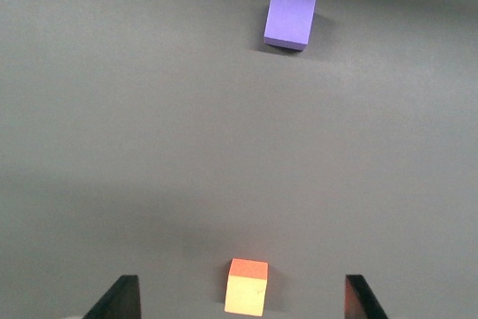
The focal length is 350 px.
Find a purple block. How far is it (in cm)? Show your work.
Location: (289, 21)
Endpoints: (267, 17), (310, 25)
Apparent size = √((310 − 267)² + (25 − 17)²) = 44 px
True size ≈ 6.1 cm
Distance = focal length × true size ÷ apparent size = 350 × 6.1 ÷ 44 = 48.5 cm
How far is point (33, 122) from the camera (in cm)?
56.8
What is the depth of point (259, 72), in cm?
54.4
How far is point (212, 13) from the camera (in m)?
0.532
